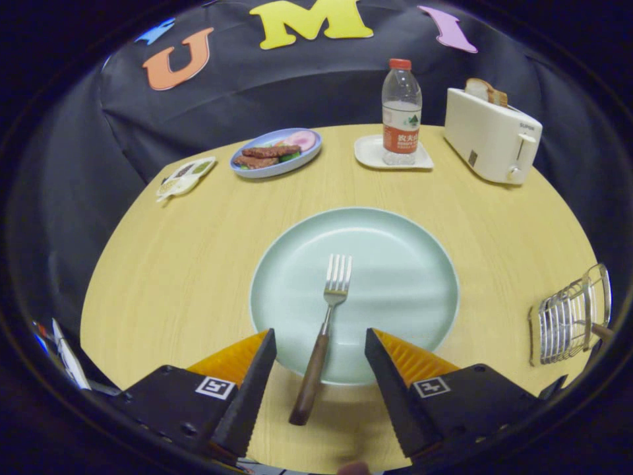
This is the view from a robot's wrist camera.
> Which of the two, the wooden table seen at (x=192, y=264) or the pale green plate seen at (x=396, y=264), is further from the camera?
the wooden table
> How far from the camera would you say the small white dish seen at (x=185, y=177) is?
444 millimeters
> Taking depth into account, what's the distance between the spot at (x=308, y=184) and the wooden table seen at (x=192, y=264)?
235 millimeters
